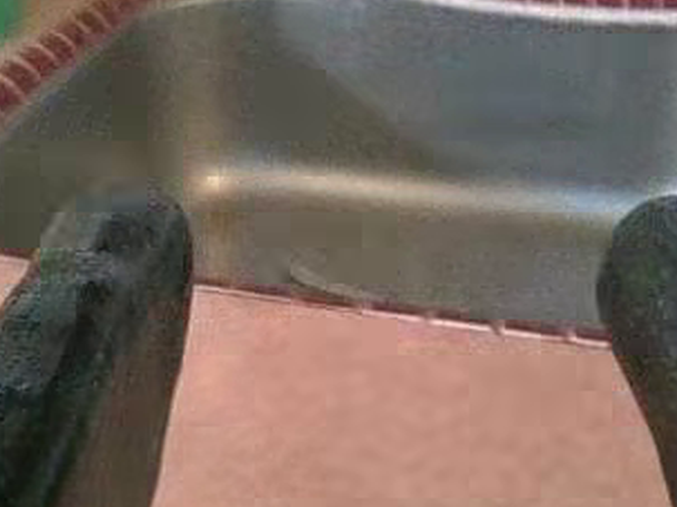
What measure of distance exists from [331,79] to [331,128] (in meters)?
0.034

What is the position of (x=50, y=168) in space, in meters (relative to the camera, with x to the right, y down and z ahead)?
(-0.131, -0.039, 0.408)

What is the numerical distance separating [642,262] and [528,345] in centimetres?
15.5

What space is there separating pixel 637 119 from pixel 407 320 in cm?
34.4

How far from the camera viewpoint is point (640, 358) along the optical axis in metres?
0.096

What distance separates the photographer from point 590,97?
540 mm

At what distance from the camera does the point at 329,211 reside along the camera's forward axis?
23.30 inches

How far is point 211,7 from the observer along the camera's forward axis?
0.531m

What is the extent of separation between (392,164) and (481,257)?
87mm

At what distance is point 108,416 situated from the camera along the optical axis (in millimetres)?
71

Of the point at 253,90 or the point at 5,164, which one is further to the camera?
the point at 253,90

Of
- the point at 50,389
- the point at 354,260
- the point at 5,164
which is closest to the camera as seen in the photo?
the point at 50,389

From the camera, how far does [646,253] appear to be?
0.095 meters

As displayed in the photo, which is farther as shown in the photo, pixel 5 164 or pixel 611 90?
pixel 611 90

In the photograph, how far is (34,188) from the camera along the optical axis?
39.3 centimetres

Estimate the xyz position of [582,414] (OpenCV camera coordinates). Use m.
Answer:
(0.060, 0.039, 0.226)

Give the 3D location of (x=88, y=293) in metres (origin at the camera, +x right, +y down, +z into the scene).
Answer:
(-0.021, 0.003, 0.078)

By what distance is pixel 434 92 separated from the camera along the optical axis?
56.0cm

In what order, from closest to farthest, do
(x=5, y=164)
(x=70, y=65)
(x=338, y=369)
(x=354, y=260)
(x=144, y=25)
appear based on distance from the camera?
1. (x=338, y=369)
2. (x=5, y=164)
3. (x=70, y=65)
4. (x=144, y=25)
5. (x=354, y=260)

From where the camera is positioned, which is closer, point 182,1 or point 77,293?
point 77,293

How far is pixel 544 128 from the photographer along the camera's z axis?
0.559 metres

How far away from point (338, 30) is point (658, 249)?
0.476 m
